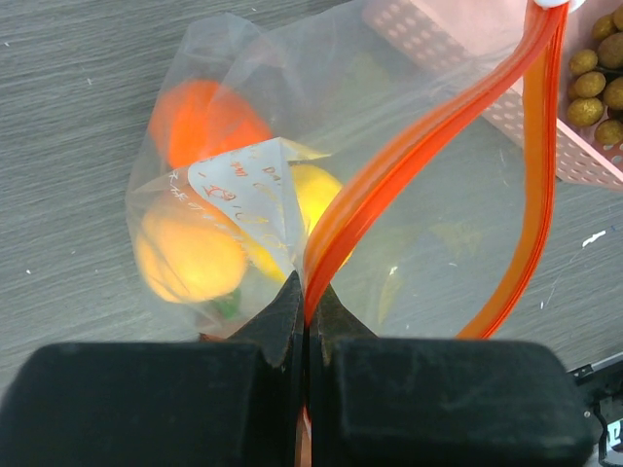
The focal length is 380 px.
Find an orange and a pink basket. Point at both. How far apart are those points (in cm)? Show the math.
Orange: pixel (201, 121), depth ≈ 26.6 cm
Pink basket: pixel (414, 28), depth ≈ 28.1 cm
Offset in the image plane ≈ 16.9 cm
Depth offset = 28.1 - 26.6 = 1.5 cm
Total distance = √(offset in the image plane² + depth offset²) = √(16.9² + 1.5²) = 17.0 cm
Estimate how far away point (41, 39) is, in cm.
27.1
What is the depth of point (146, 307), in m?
0.323
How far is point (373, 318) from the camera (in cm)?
37.2
